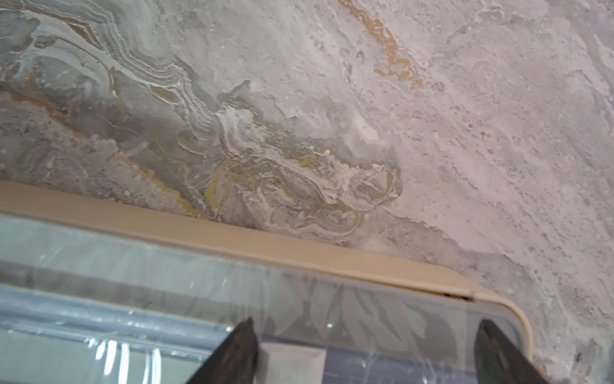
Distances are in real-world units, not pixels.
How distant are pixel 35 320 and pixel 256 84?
4.70 inches

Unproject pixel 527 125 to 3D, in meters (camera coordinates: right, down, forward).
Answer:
(0.128, -0.035, 0.165)

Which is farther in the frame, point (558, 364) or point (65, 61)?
point (65, 61)

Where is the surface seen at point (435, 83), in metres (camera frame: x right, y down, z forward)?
(0.074, -0.058, 0.169)

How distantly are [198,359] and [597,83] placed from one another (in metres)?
0.237

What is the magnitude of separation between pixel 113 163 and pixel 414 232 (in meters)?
0.157

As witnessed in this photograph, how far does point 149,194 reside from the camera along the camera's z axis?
0.178 metres

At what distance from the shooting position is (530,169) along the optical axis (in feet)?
0.540

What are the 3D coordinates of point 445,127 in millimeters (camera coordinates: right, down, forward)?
(78, -34, 168)

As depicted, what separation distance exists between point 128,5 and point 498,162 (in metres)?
0.216

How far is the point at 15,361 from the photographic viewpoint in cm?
11.2

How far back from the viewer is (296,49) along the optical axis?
17.5cm

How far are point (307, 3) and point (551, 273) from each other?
0.642 feet

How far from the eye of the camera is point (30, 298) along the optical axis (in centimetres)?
11.2

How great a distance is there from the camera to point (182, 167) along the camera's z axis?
0.582ft

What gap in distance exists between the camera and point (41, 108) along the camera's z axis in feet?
0.599

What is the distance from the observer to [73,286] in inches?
4.40

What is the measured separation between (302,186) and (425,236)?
7.0 centimetres

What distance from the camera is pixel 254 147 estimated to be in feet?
0.575

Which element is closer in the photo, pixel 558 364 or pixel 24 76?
pixel 558 364
